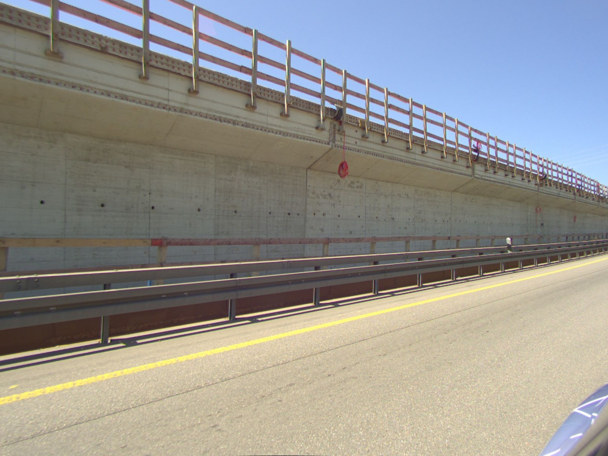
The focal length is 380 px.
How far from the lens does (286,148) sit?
10797 mm

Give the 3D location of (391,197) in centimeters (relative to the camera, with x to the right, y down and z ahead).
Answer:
(349, -118, 1541)

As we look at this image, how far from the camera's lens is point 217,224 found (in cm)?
994

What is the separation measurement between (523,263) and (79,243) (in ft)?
52.8

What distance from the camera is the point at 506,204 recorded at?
78.4ft

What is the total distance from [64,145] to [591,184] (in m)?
41.1

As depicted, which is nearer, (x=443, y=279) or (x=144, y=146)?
(x=144, y=146)

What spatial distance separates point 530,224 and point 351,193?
19181mm

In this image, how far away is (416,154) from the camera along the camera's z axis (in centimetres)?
1482

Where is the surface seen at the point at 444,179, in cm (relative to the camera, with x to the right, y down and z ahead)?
(626, -210, 1727)

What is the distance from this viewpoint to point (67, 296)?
7.48 metres

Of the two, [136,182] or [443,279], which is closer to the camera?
[136,182]

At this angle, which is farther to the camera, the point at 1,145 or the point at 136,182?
the point at 136,182

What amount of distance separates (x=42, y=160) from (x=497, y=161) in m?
20.3

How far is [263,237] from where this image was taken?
11.0 meters

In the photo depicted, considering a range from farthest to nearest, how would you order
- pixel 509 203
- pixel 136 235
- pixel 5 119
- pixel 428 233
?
pixel 509 203 > pixel 428 233 > pixel 136 235 > pixel 5 119

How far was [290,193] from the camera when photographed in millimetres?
11708

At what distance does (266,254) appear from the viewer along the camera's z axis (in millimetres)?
11052

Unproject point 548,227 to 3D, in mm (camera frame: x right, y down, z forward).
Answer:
(18516, -13, 29772)

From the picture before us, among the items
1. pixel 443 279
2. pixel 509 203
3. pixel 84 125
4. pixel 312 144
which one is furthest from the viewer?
pixel 509 203

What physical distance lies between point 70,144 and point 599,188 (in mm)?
43858

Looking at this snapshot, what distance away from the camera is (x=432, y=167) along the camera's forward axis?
51.3 ft

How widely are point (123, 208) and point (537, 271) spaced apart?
550 inches
